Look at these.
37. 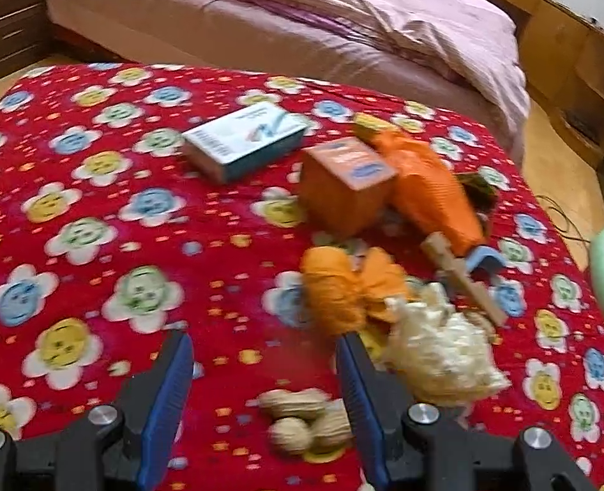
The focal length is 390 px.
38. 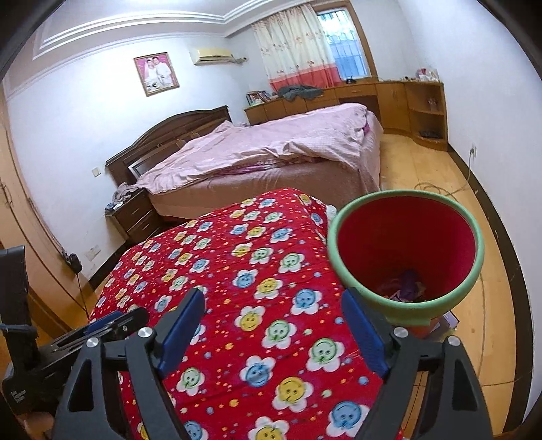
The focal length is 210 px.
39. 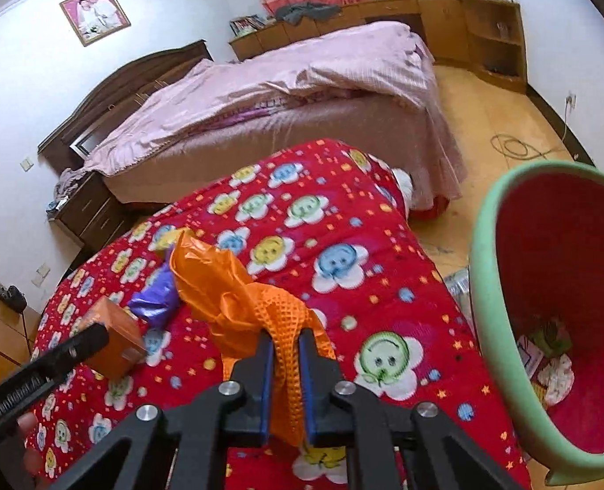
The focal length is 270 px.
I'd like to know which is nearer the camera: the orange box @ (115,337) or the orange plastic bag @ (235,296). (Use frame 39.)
orange plastic bag
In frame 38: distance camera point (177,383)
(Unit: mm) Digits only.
190
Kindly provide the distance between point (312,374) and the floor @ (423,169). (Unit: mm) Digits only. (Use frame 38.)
1981
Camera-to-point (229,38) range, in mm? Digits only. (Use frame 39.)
2673
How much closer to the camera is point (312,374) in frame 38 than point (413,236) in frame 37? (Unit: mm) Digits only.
112
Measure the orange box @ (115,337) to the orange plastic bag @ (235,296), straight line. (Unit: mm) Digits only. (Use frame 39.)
123
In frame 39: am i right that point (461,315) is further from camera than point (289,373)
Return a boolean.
True
